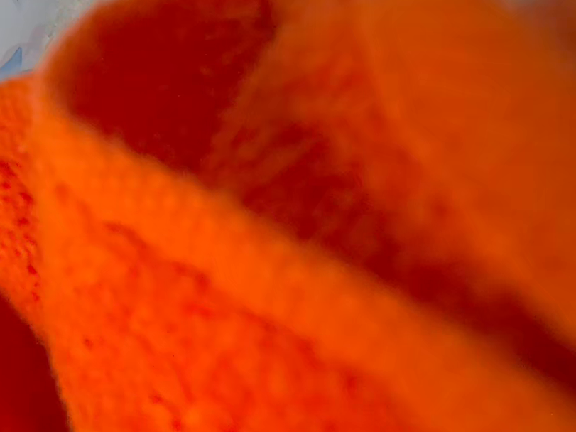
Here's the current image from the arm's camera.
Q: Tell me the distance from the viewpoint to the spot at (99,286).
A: Roughly 2 inches
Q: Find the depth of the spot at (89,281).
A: Roughly 2 inches
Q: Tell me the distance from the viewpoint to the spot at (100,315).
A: Roughly 2 inches
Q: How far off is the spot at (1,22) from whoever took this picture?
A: Roughly 25 inches
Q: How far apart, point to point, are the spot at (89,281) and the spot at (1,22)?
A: Roughly 30 inches
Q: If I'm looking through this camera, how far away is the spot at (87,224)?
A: Roughly 2 inches
